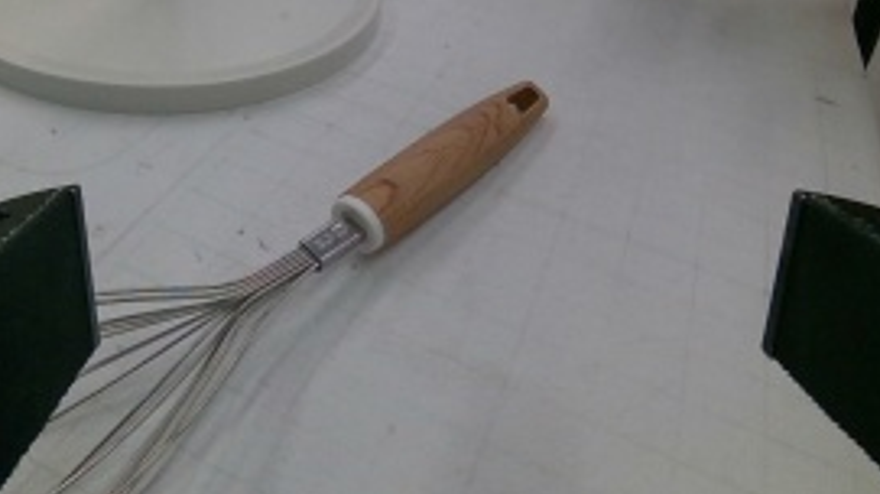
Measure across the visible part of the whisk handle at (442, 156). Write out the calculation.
Physical size ≈ 2.3 cm
Endpoints: (427, 135), (465, 187)
Apparent size = √((465 − 427)² + (187 − 135)²) = 64 px
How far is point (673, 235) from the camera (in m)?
0.260
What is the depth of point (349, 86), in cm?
30.6
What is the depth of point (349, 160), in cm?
26.8
